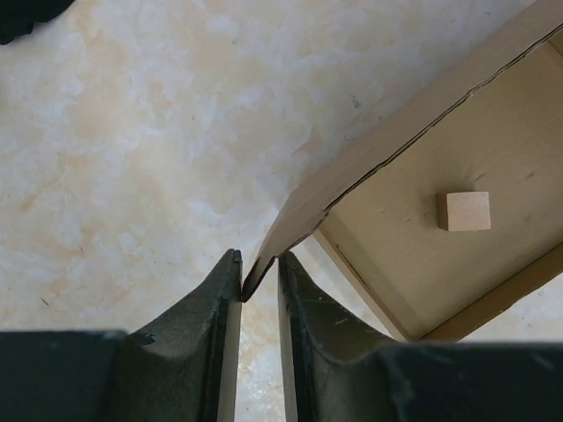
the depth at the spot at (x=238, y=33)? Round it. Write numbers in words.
Thirty centimetres.
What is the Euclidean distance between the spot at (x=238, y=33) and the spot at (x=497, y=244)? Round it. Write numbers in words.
Twenty-three centimetres.
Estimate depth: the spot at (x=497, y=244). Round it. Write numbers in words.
Twenty-nine centimetres.
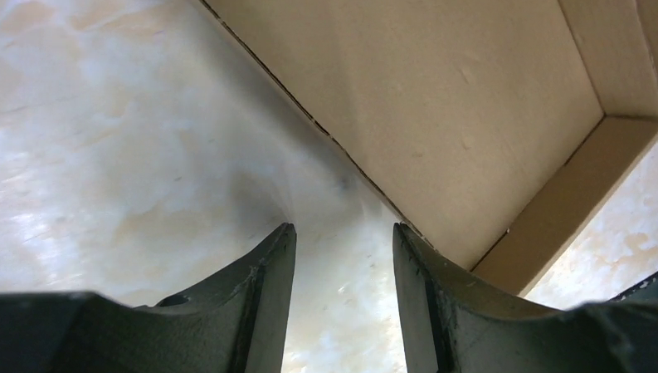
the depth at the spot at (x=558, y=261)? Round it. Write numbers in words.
Twenty-two centimetres.
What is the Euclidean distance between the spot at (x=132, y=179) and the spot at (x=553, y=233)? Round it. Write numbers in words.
Nineteen centimetres.
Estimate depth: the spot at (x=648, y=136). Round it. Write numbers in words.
Seventeen centimetres.
